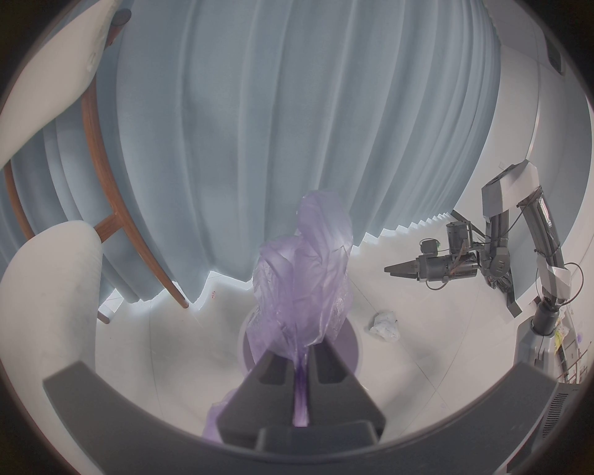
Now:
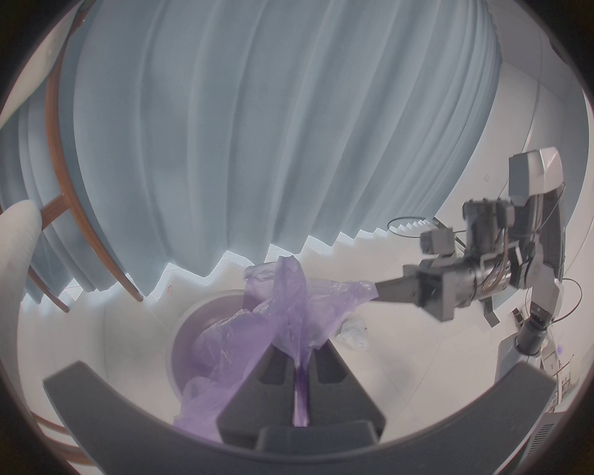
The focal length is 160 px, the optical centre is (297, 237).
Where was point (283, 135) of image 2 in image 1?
[319, 152]
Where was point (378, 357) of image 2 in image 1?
[408, 347]
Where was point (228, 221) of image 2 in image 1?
[265, 230]
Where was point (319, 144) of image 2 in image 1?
[346, 155]
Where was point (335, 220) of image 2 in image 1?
[362, 223]
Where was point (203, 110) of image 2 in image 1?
[249, 134]
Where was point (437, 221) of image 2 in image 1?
[457, 213]
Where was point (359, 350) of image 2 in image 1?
[391, 341]
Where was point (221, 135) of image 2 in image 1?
[261, 153]
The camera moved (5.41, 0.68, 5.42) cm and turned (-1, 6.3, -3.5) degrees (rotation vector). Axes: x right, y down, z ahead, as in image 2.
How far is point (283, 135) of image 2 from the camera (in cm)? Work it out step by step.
Match in image 1: (319, 152)
Lens distortion: too large to triangulate
Estimated depth: about 30.4 cm
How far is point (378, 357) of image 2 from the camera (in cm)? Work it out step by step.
Match in image 1: (408, 347)
Lens distortion: too large to triangulate
Estimated depth: about 44.2 cm
